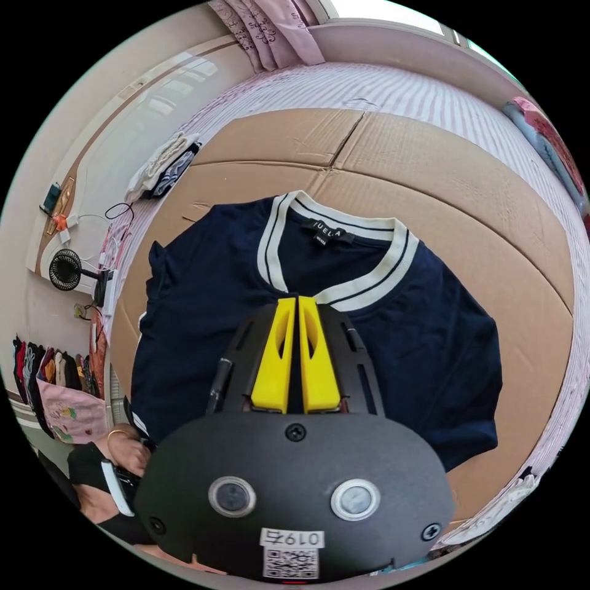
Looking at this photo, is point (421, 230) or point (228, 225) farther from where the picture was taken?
point (228, 225)
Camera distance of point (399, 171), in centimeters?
24.2
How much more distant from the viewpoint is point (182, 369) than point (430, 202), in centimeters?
7.3
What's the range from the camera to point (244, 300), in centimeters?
27.6
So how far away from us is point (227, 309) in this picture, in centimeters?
28.4
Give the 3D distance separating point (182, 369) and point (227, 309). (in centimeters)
16.7
